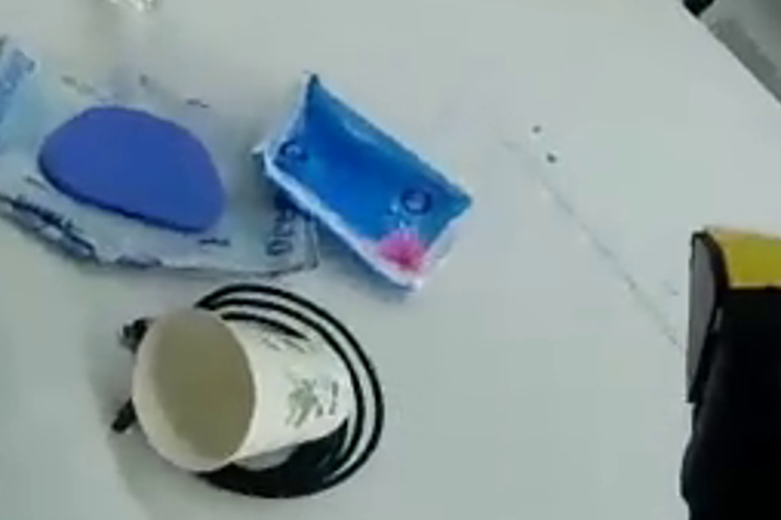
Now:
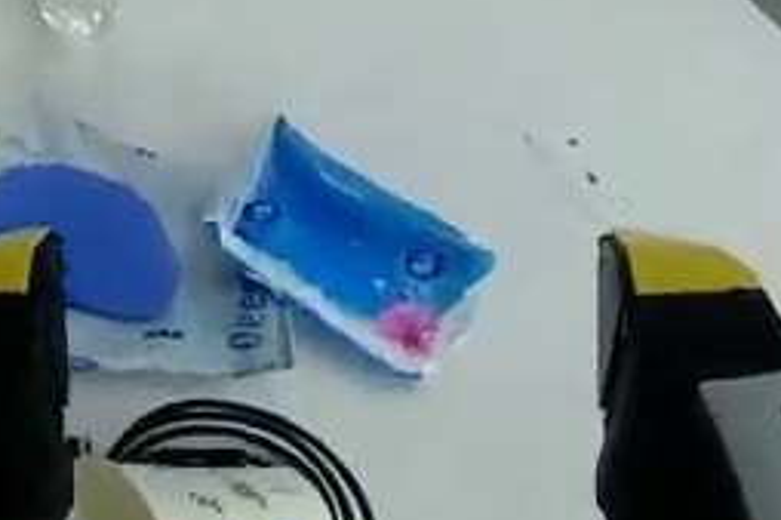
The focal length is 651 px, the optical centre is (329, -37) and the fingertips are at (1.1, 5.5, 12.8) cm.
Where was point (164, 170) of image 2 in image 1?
[213, 118]
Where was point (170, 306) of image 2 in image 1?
[218, 221]
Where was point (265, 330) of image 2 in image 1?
[296, 239]
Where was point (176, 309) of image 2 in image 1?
[223, 223]
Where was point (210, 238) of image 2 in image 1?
[256, 167]
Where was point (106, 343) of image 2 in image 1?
[168, 246]
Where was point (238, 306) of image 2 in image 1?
[274, 221]
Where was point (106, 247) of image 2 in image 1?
[169, 174]
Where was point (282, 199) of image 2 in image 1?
[310, 144]
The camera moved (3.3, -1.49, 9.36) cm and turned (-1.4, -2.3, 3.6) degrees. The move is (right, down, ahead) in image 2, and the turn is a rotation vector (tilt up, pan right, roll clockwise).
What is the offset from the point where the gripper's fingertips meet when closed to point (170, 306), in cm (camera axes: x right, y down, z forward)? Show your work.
Same point in image 1: (218, 221)
Lens distortion: too large to triangulate
Depth: about 26.3 cm
Right of the camera: about -7.3 cm
Down from the camera: about 15.8 cm
From the fingertips = (right, down, depth) - fingertips = (-7.3, 15.8, 26.3) - (1.1, 5.5, 12.8) = (-8.4, 10.3, 13.5) cm
Would the fingertips close on that exact spot? no
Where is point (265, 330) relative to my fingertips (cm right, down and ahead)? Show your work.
Same point in image 1: (296, 239)
Lens distortion: too large to triangulate
Depth: about 25.5 cm
Right of the camera: about -2.8 cm
Down from the camera: about 16.3 cm
From the fingertips = (right, down, depth) - fingertips = (-2.8, 16.3, 25.5) - (1.1, 5.5, 12.8) = (-3.9, 10.8, 12.7) cm
Would the fingertips close on that exact spot? no
